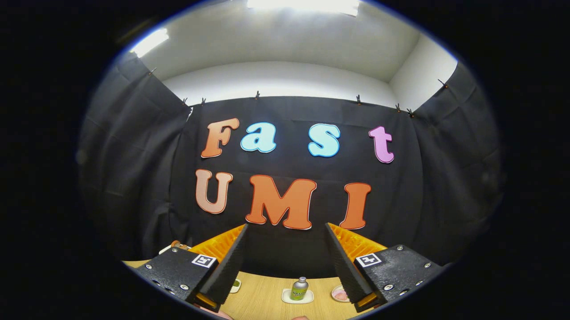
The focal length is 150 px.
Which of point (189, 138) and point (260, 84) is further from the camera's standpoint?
point (260, 84)

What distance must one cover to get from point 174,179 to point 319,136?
1059 millimetres

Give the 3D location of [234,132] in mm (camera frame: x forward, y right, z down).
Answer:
(902, -368, -258)

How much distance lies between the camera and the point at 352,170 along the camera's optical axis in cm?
76.7

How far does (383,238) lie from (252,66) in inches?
111.49

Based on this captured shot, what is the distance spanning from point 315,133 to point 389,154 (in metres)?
0.504

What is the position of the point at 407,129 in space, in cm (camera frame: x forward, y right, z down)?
(80.7, 89.9, -31.9)

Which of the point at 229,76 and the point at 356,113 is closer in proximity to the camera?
the point at 356,113

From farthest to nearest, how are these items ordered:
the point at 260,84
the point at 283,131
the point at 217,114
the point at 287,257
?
the point at 260,84
the point at 217,114
the point at 283,131
the point at 287,257

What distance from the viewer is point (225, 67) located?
1756 mm

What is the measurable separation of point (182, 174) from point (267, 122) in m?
0.740

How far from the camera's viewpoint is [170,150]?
833mm

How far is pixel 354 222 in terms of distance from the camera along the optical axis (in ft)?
2.250

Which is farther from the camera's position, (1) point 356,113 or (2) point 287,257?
(1) point 356,113

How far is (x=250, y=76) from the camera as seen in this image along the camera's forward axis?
167.7 centimetres

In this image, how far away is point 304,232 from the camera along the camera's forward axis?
27.34 inches

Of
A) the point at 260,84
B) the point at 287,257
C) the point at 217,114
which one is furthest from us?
the point at 260,84

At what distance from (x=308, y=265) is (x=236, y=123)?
1.119 m

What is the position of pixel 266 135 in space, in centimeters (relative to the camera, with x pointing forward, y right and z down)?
(86.9, -13.9, -21.2)

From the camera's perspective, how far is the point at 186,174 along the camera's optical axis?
838mm

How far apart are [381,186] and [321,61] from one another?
2344mm

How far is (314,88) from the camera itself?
163.5 cm

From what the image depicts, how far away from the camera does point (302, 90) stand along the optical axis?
161.5cm
